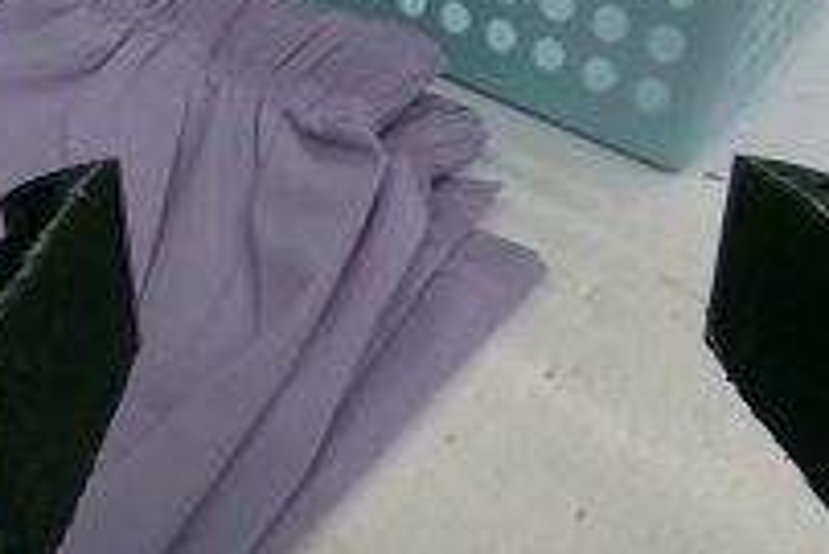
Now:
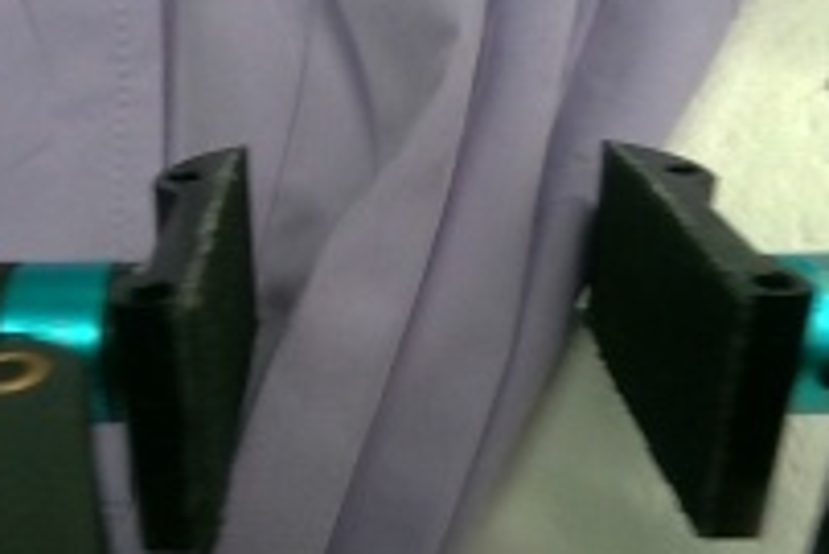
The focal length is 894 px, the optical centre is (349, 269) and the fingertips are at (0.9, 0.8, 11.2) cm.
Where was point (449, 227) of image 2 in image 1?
[285, 391]
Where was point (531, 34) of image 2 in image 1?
[363, 299]
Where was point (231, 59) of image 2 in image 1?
[184, 271]
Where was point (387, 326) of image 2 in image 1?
[228, 434]
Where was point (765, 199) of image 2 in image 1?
[489, 431]
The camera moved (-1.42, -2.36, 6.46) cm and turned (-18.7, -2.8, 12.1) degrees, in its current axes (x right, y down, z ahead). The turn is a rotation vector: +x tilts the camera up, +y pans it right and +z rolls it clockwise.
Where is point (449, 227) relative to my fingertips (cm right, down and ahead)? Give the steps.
Match in image 1: (285, 391)
Lens distortion: small
Without the rotation = (285, 391) rotated by (18.7, 2.8, -12.1) degrees = (325, 105)
Parallax in x = 325 - 449 = -124 px
Pixels from centre = 325 - 349 = -24 px
Depth = (focal length × move right - pixels from centre × move ahead) / parallax = (894 × (-1.42) - (-24) × 6.46) / (-124) = (-1269.48 - (-155.04)) / (-124) = -1114.44 / (-124) = 9.0 cm
Right of the camera = (x - centre x) × depth / focal length = (449 - 349) × 9.0 / 894 = 1.0 cm
Down from the camera = (y - centre y) × depth / focal length = (227 - 269) × 9.0 / 894 = -0.4 cm
From the fingertips = (right, down, depth) - fingertips = (1.0, -0.4, 9.0) - (0.9, 0.8, 11.2) = (0.1, -1.2, -2.2) cm
Would the fingertips close on that exact spot? no
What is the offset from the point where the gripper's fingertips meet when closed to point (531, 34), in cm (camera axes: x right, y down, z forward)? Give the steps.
Match in image 1: (363, 299)
Lens distortion: small
Without the rotation = (363, 299) rotated by (18.7, 2.8, -12.1) degrees = (383, -7)
Parallax in x = 383 - 531 = -148 px
Pixels from centre = 383 - 349 = 34 px
Depth = (focal length × move right - pixels from centre × move ahead) / parallax = (894 × (-1.42) - 34 × 6.46) / (-148) = (-1269.48 - 219.64) / (-148) = -1489.12 / (-148) = 10.1 cm
Right of the camera = (x - centre x) × depth / focal length = (531 - 349) × 10.1 / 894 = 2.1 cm
Down from the camera = (y - centre y) × depth / focal length = (34 - 269) × 10.1 / 894 = -2.7 cm
From the fingertips = (right, down, depth) - fingertips = (2.1, -2.7, 10.1) - (0.9, 0.8, 11.2) = (1.2, -3.5, -1.1) cm
Would the fingertips close on that exact spot? no
